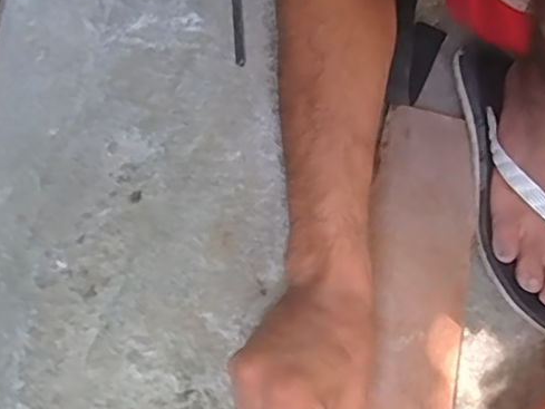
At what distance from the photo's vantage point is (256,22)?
1.983 feet

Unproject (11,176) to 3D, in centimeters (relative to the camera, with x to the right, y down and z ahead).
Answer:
(-22.0, -2.4, 53.4)

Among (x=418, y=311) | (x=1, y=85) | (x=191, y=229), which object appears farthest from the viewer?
(x=1, y=85)

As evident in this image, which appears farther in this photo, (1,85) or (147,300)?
(1,85)

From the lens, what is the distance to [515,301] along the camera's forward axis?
1.543ft

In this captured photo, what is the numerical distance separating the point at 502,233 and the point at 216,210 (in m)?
0.23

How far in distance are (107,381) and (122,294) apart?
6.3 cm

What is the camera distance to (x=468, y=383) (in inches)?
18.35

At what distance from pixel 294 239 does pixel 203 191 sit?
0.14 meters

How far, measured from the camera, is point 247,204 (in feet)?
1.70

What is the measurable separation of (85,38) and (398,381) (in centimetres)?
43.1

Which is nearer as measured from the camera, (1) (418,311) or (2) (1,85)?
(1) (418,311)

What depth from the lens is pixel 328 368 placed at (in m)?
0.36

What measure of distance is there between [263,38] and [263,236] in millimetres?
199

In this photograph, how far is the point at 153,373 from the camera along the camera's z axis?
463mm

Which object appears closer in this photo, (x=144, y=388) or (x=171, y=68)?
(x=144, y=388)

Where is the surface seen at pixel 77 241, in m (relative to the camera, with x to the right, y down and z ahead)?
(-0.156, 0.029, 0.508)

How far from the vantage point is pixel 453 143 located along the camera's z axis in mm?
520

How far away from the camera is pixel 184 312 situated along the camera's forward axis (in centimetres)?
48.0

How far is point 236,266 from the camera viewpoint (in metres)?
0.50

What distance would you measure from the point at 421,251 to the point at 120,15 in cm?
38.1

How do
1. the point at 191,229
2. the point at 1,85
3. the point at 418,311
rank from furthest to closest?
the point at 1,85, the point at 191,229, the point at 418,311

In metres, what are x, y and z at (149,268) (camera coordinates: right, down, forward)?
(-0.095, 0.048, 0.493)
